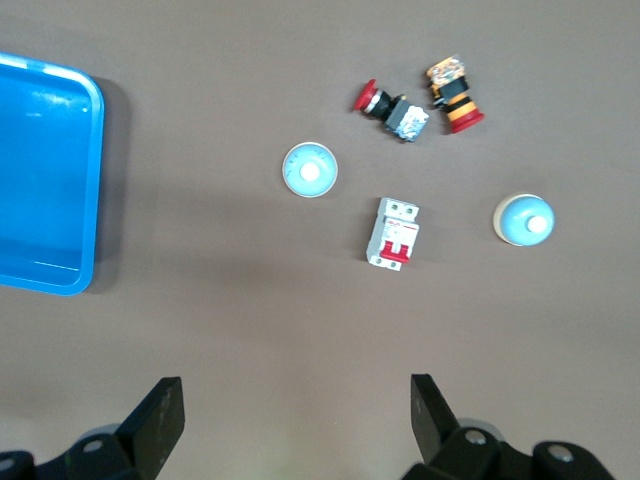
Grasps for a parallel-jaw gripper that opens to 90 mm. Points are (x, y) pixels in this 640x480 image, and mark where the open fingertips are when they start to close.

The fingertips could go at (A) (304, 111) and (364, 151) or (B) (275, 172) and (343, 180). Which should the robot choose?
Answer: B

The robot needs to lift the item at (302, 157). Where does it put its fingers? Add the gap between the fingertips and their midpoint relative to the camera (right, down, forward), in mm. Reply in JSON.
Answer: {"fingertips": [[280, 150], [340, 189]], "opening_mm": 82, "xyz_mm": [-14, -83, 450]}

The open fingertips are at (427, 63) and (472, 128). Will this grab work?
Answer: Yes

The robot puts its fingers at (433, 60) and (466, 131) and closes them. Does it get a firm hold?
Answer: Yes

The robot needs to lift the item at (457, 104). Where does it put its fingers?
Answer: [[434, 59], [465, 133]]

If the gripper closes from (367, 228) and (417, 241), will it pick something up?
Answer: Yes

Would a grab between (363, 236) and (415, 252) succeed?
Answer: Yes

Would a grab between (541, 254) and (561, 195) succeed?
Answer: No

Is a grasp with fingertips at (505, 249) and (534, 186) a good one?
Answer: Yes

